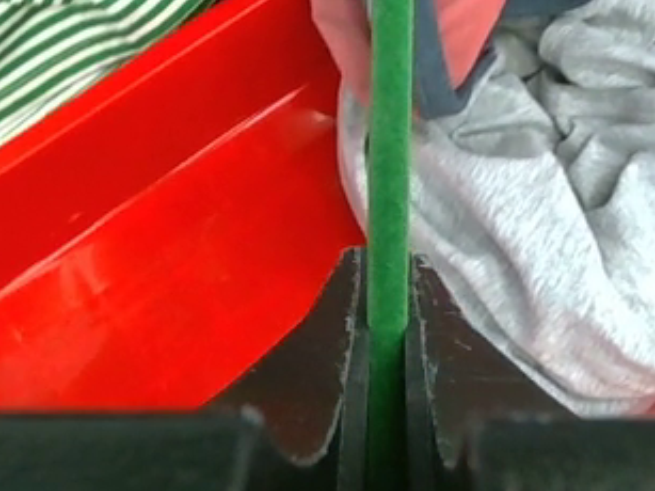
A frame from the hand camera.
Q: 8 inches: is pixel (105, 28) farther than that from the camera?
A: Yes
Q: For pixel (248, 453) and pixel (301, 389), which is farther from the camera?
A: pixel (301, 389)
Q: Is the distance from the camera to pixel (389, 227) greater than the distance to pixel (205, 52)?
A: No
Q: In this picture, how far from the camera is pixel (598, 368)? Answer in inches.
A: 12.9
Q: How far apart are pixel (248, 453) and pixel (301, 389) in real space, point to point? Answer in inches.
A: 2.0
